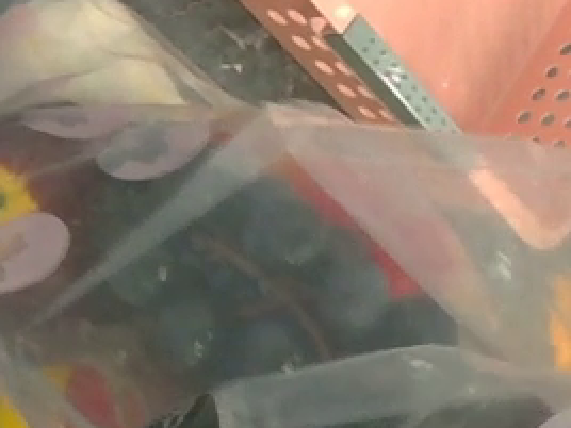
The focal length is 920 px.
Input: Where along the depth axis is the surface at 350,24, counting from the camera? Say it as you would aloud.
Output: thirty-two centimetres
Input: Work out how far the surface at 495,28 is from the camera's viewpoint. Say it as you would aloud.
Output: forty-seven centimetres
Input: Tell me the distance between the camera and the surface at 569,75. Say it as you would aloud.
Output: forty-five centimetres
Input: What distance is the surface at 395,3 from the camera at? Say it as you would aloud.
Output: forty-three centimetres
Input: Is the separation between the surface at 452,103 and the camera under 58 centimetres? True or false?
Output: true
